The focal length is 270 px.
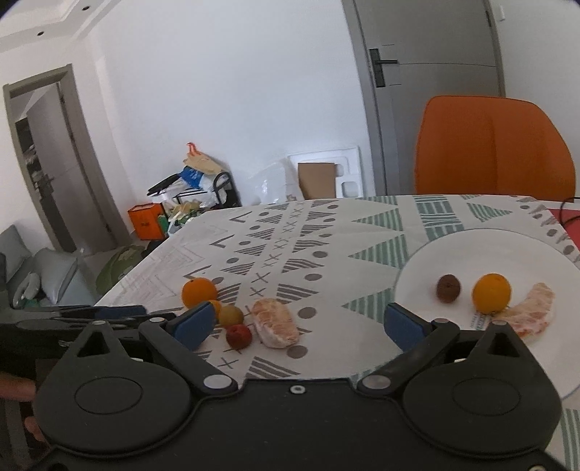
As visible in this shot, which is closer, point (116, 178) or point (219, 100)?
point (219, 100)

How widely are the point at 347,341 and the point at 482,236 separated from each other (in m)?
0.18

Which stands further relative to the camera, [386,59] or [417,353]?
[386,59]

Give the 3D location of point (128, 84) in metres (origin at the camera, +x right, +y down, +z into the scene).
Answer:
(-1.460, -1.344, 1.702)

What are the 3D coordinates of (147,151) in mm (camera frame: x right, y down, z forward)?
(-1325, -779, 2027)

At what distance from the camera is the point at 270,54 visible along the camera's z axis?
1.38 metres

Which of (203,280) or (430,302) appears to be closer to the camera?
(430,302)

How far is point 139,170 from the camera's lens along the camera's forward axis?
7.113 ft

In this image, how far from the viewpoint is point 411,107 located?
1.32 meters

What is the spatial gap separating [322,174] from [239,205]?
28.22 inches

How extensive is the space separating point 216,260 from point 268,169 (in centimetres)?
133.0

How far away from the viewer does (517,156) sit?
1.659 ft

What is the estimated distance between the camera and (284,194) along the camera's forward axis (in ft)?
5.32

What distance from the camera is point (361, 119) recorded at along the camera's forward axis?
1.46 metres

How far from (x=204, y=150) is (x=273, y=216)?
1678mm

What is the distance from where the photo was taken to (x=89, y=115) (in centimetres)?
177.6

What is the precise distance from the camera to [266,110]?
1.60 metres
